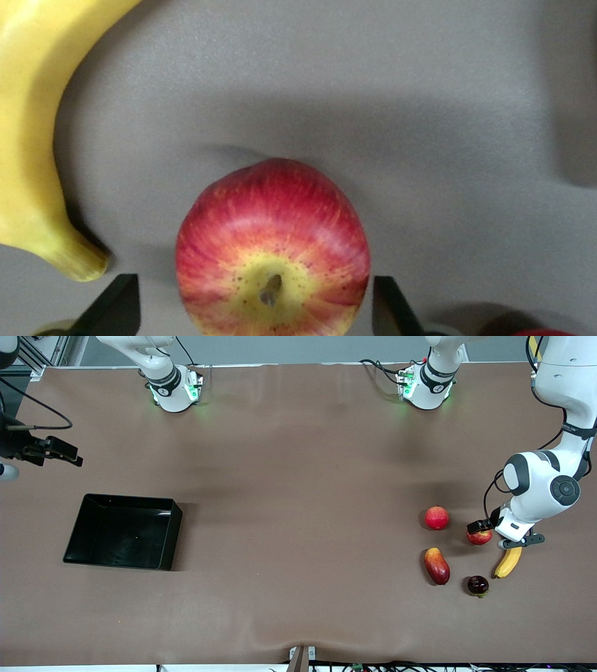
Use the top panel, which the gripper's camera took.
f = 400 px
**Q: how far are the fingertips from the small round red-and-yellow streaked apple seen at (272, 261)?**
approx. 44 mm

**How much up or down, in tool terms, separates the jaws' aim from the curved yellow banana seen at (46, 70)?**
92 mm up

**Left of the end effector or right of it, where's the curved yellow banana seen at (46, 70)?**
left

